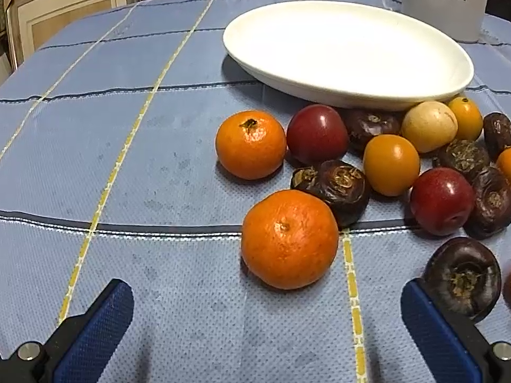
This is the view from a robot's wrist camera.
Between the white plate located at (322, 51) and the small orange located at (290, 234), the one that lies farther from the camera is the white plate.
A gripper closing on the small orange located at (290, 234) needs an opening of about 0.04 meters.
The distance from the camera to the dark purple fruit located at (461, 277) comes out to 0.13 meters.
